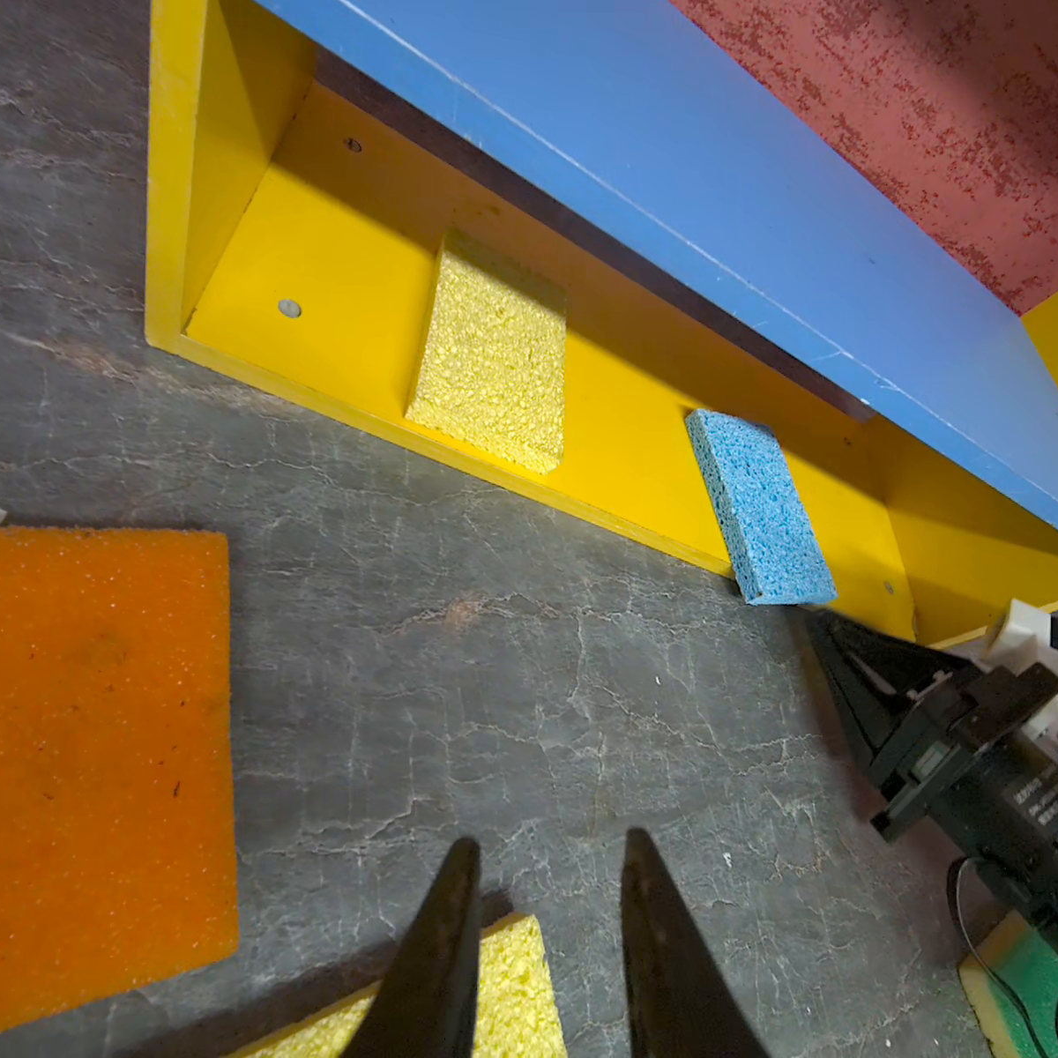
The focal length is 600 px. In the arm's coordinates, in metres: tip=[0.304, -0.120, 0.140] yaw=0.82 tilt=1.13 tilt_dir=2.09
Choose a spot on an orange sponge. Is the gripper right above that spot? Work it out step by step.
Orange sponge: pixel (67, 846)
Going straight down, the gripper lands at: (331, 899)
Error right in the picture ≈ -0.071 m
Error up in the picture ≈ 0.009 m
Picture right, in the arm's axes = (cos(yaw), sin(yaw)) = (cos(0.82), sin(0.82)) = (0.682, 0.731)
Picture up, in the arm's axes = (-sin(yaw), cos(yaw)) = (-0.731, 0.682)
Move = error right × picture right + error up × picture up = -0.071 × (0.682, 0.731) + 0.009 × (-0.731, 0.682) = (-0.055, -0.046) m
Target = tip + move = (0.304, -0.120) + (-0.055, -0.046) = (0.249, -0.166) m
Distance to move = √((-0.055)² + (-0.046)²) = 0.072 m
Lined up (within 0.02 m)? 0.072 ≥ 0.02, so no
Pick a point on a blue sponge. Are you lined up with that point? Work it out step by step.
Blue sponge: pixel (778, 563)
Going straight down, the gripper lands at: (331, 899)
Error right in the picture ≈ 0.221 m
Error up in the picture ≈ 0.163 m
Picture right, in the arm's axes = (cos(yaw), sin(yaw)) = (cos(0.82), sin(0.82)) = (0.682, 0.731)
Picture up, in the arm's axes = (-sin(yaw), cos(yaw)) = (-0.731, 0.682)
Move = error right × picture right + error up × picture up = 0.221 × (0.682, 0.731) + 0.163 × (-0.731, 0.682) = (0.032, 0.273) m
Target = tip + move = (0.304, -0.120) + (0.032, 0.273) = (0.336, 0.153) m
Distance to move = √(0.032² + 0.273²) = 0.275 m
Lined up (within 0.02 m)? 0.275 ≥ 0.02, so no
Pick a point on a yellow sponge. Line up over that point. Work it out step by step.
Yellow sponge: pixel (490, 376)
Going straight down, the gripper lands at: (331, 899)
Error right in the picture ≈ 0.028 m
Error up in the picture ≈ 0.203 m
Picture right, in the arm's axes = (cos(yaw), sin(yaw)) = (cos(0.82), sin(0.82)) = (0.682, 0.731)
Picture up, in the arm's axes = (-sin(yaw), cos(yaw)) = (-0.731, 0.682)
Move = error right × picture right + error up × picture up = 0.028 × (0.682, 0.731) + 0.203 × (-0.731, 0.682) = (-0.129, 0.159) m
Target = tip + move = (0.304, -0.120) + (-0.129, 0.159) = (0.175, 0.039) m
Distance to move = √((-0.129)² + 0.159²) = 0.205 m
Lined up to begin with (within 0.02 m)? 0.205 ≥ 0.02, so no
